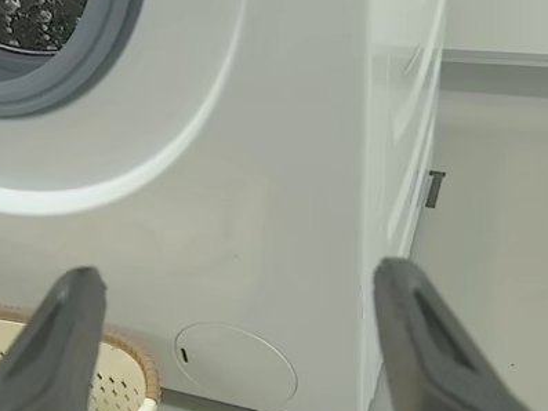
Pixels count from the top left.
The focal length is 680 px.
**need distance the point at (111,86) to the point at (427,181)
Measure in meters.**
0.516 m

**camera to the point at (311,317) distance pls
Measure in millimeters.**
509 mm

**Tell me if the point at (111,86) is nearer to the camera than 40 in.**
Yes

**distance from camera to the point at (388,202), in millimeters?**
495 mm

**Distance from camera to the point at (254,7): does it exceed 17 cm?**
Yes

